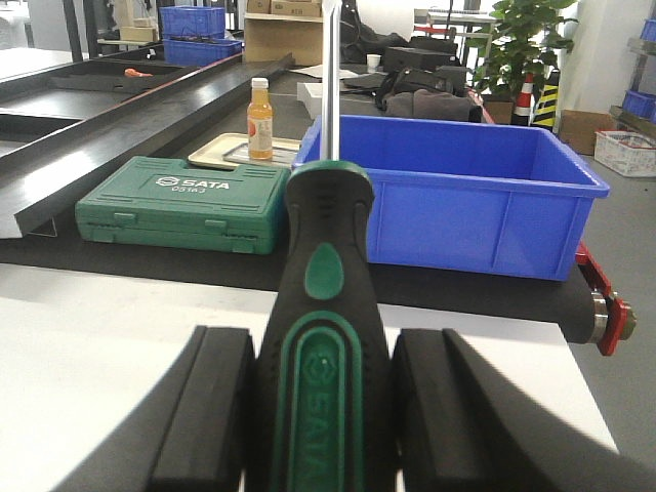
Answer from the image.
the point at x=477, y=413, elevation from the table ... 42.3 cm
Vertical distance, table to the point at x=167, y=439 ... 42.5 cm
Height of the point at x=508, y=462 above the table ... 42.6 cm
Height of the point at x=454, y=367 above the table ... 42.2 cm
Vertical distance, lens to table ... 48.8 cm
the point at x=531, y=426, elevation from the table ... 42.7 cm
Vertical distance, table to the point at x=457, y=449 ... 42.3 cm
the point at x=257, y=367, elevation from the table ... 41.8 cm
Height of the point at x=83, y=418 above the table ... 0.0 cm
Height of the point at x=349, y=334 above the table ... 42.5 cm
